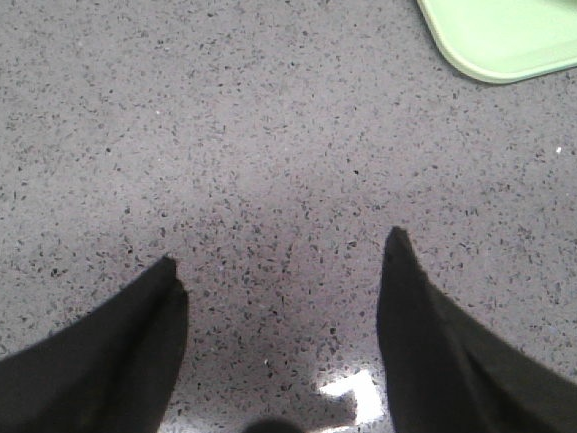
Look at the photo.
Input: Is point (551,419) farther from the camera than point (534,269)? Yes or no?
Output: No.
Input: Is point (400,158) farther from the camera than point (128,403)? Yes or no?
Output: Yes.
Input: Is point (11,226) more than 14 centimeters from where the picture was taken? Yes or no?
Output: Yes.
